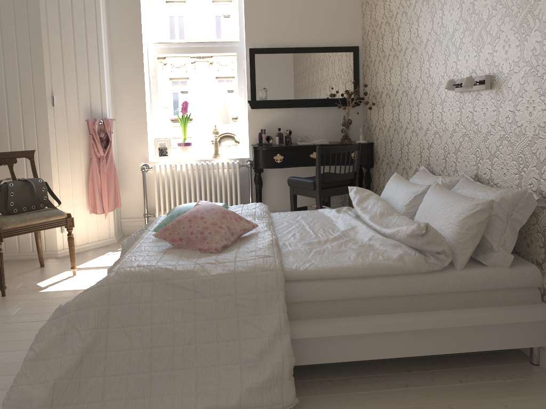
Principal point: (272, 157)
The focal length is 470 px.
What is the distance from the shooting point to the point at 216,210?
2.24 metres

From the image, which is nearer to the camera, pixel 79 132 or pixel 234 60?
pixel 79 132

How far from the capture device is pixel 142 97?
4.41 m

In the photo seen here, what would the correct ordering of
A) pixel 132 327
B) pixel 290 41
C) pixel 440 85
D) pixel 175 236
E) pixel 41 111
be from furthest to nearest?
pixel 290 41, pixel 41 111, pixel 440 85, pixel 175 236, pixel 132 327

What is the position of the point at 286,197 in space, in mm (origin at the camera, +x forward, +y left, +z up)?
(4610, -128, -399)

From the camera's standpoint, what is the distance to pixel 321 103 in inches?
178

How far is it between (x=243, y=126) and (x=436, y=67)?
227 centimetres

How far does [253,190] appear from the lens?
180 inches

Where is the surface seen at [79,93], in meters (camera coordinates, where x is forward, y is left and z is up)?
(3.92, 1.61, 0.53)

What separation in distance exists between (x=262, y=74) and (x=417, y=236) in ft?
9.30

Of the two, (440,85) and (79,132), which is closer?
(440,85)

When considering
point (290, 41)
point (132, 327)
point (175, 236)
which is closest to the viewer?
point (132, 327)

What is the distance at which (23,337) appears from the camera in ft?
7.93

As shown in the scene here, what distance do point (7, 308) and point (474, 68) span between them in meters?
2.99

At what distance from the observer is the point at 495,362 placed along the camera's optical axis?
6.70 ft

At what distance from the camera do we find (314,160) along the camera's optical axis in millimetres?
4222

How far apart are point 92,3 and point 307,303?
326 cm

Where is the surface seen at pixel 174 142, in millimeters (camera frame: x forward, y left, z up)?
(4720, 987, 143)

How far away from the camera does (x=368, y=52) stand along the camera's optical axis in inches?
171

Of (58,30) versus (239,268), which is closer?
(239,268)

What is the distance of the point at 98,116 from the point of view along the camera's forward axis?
4.05 meters

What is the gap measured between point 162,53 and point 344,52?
5.82 ft

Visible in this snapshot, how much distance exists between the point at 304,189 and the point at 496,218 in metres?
1.84
